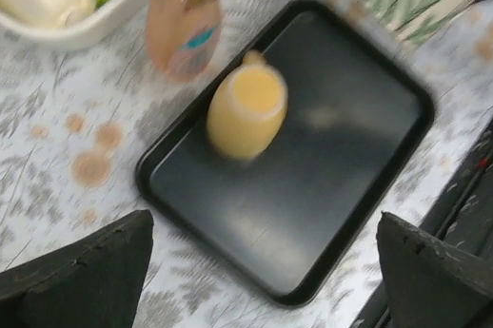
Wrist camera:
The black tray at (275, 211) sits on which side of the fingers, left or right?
I'd say right.

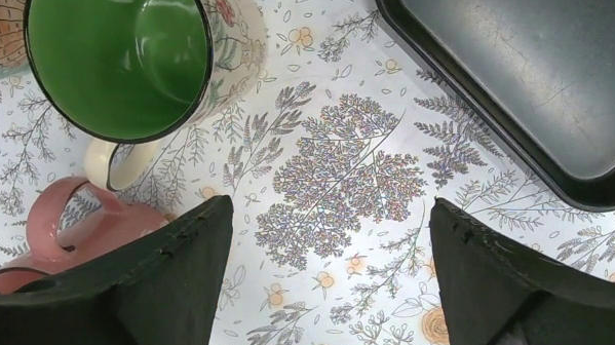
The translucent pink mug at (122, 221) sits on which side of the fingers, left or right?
I'd say left.

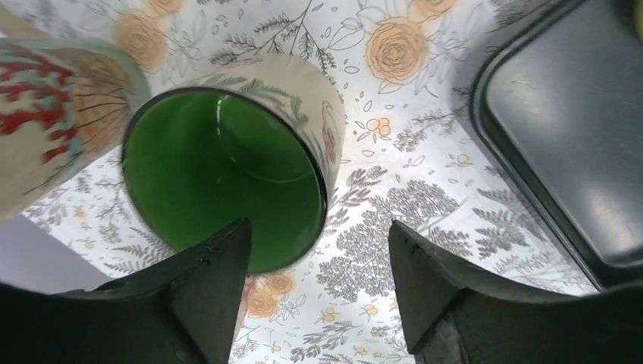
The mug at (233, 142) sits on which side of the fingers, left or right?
I'd say left.

